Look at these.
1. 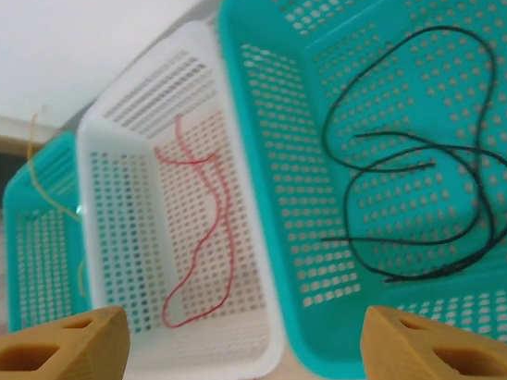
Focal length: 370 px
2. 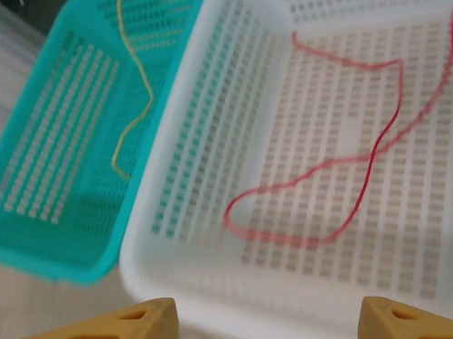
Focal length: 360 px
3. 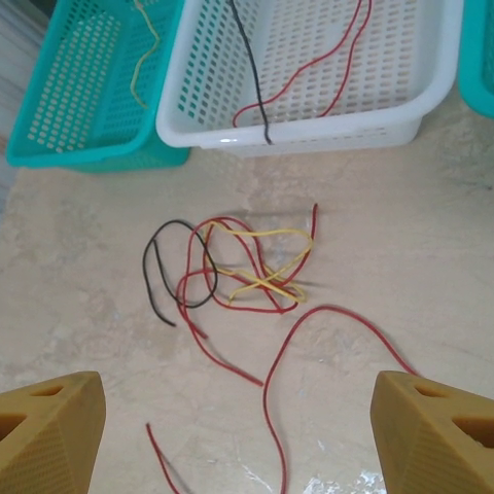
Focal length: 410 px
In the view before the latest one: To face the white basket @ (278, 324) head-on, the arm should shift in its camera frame down.
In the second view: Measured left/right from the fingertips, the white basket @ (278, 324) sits 0.5 cm right.
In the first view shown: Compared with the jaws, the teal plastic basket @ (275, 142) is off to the right.
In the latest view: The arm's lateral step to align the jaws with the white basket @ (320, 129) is 6.1 cm right.
